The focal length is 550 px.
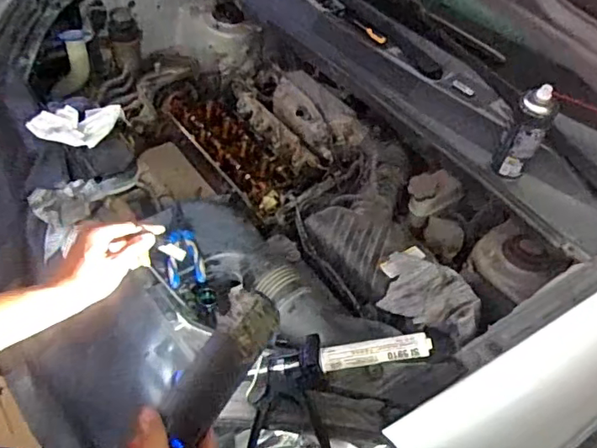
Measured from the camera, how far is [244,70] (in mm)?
1734

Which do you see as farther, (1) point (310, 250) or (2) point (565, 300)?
(1) point (310, 250)

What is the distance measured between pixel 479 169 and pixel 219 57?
1.00 metres

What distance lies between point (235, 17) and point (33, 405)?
1203mm

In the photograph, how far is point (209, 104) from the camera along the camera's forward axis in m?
1.53

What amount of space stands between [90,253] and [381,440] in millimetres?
436

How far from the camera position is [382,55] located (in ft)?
4.05

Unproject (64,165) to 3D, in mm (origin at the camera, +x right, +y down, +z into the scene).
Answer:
(-475, -118, 1112)

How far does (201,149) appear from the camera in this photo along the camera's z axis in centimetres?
141.2

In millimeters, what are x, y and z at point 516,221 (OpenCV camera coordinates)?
(449, -4, 1130)

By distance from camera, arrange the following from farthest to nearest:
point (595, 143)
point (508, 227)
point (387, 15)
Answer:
point (387, 15) → point (508, 227) → point (595, 143)

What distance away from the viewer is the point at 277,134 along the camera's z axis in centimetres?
150.3

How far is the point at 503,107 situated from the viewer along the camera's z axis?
111.0 centimetres

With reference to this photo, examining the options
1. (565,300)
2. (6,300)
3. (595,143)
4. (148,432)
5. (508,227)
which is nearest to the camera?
(148,432)

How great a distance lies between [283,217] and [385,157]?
289mm

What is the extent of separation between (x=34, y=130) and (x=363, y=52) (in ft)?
2.40

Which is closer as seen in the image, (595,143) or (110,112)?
(595,143)

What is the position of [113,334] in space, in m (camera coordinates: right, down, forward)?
(-0.294, 0.176, 0.875)

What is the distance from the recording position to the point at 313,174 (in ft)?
4.52

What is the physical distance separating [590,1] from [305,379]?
711mm

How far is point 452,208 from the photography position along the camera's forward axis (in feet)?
3.83

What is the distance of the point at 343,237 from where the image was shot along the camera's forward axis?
3.529ft
